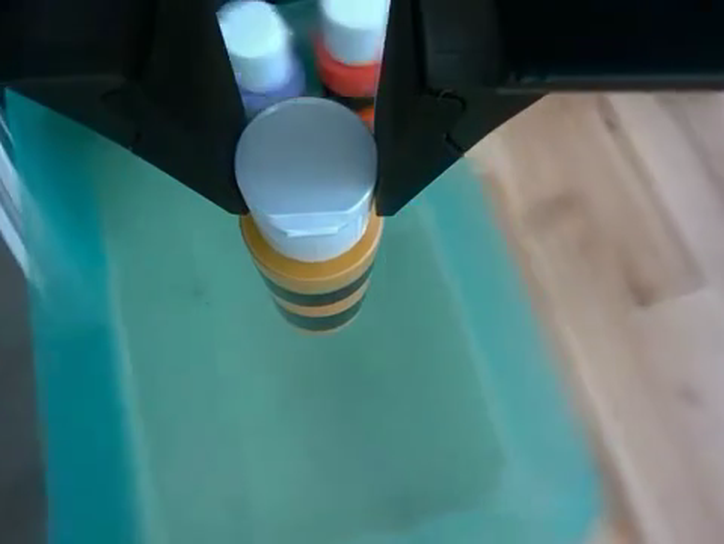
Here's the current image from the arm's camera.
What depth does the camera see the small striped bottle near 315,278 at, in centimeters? 11.1
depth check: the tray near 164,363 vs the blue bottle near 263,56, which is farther tray
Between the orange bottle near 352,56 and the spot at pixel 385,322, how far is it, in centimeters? 12.9
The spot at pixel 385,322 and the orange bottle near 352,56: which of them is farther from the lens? spot at pixel 385,322
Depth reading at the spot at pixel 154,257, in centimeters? 26.1
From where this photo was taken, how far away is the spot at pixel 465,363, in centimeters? 25.1
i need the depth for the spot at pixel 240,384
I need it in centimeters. 24.4
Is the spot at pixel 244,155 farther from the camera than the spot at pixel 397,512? no
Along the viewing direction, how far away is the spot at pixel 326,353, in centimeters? 25.0
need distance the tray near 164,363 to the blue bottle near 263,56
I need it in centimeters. 15.5
